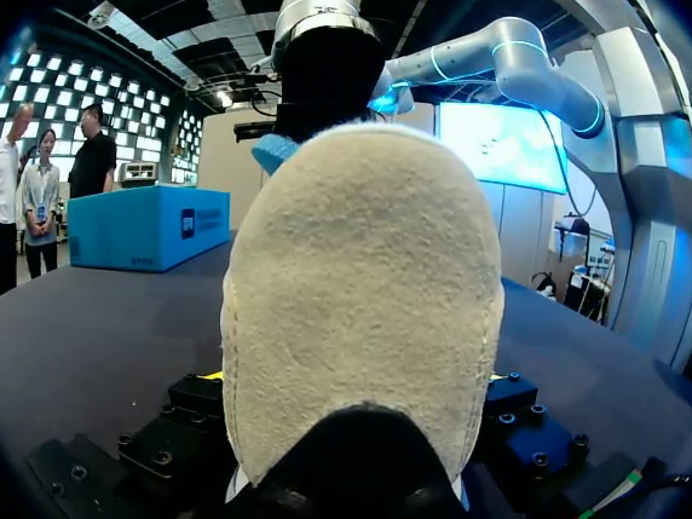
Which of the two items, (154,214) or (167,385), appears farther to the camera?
(154,214)

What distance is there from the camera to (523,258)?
216.5cm

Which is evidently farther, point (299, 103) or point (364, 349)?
point (299, 103)

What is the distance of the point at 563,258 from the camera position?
2.016m

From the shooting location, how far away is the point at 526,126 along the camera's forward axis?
136.5 cm

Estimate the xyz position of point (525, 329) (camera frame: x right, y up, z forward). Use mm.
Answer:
(200, -77, 226)

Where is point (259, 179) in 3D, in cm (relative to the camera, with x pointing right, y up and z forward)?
(-85.4, 78.7, 233.8)

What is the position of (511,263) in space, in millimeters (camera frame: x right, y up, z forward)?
(1684, -28, 2226)

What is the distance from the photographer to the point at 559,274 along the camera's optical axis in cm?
203.4

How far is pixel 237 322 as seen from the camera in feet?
0.173

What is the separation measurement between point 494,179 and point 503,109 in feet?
1.989

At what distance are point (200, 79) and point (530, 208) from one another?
21.248 ft

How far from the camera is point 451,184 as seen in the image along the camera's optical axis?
0.053 meters

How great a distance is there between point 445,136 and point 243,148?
1.889m

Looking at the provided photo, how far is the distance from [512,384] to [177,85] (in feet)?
23.108

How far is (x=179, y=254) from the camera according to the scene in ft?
1.303

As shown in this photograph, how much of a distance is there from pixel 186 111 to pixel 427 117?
6109 mm

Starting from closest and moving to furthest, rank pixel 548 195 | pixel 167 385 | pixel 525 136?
pixel 167 385
pixel 525 136
pixel 548 195

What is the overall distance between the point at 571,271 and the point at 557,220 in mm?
649

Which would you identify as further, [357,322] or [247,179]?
[247,179]

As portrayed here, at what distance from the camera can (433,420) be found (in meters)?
0.045

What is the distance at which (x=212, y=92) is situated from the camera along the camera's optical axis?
177.16 inches

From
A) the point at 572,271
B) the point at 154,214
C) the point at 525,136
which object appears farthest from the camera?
the point at 572,271
